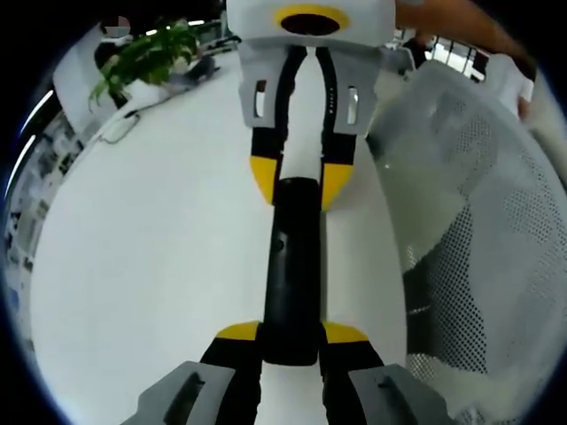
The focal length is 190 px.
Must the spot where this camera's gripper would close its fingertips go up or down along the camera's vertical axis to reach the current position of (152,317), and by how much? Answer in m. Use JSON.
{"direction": "down", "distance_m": 0.037}

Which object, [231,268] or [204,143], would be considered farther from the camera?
[204,143]

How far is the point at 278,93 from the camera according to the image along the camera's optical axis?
9.9 centimetres

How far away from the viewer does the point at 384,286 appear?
0.464ft

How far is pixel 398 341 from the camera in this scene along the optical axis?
0.119 metres

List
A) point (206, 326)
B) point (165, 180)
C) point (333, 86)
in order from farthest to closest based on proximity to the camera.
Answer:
point (165, 180)
point (206, 326)
point (333, 86)

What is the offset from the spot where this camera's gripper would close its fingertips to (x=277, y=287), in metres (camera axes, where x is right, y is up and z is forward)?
(-0.008, 0.011, -0.004)

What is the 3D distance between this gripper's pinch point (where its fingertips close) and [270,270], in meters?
0.025

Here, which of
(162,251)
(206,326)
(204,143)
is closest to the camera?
(206,326)

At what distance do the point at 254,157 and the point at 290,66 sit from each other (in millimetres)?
72

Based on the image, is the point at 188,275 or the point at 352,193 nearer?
the point at 188,275

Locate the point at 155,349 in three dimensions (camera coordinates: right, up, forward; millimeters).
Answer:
(-132, -116, 114)

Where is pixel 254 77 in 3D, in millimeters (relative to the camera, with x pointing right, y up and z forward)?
(-25, 97, 90)

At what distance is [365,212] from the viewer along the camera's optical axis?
17.5cm

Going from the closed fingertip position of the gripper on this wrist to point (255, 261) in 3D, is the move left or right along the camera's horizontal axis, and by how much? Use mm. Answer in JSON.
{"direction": "left", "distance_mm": 29}

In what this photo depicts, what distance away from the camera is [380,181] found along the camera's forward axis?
0.632 ft

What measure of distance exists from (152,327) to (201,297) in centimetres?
6.9

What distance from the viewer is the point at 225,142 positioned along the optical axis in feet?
0.764

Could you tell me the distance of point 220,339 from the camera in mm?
76

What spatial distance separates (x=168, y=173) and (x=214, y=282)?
0.571 feet

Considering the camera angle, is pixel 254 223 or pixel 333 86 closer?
pixel 333 86

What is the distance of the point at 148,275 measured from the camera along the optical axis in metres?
0.148

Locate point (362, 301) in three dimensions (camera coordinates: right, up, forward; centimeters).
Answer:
(5.7, -6.0, 13.7)

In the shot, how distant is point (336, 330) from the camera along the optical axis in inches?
3.47

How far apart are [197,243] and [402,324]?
0.202 metres

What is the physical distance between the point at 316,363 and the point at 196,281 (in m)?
0.123

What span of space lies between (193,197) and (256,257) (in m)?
0.106
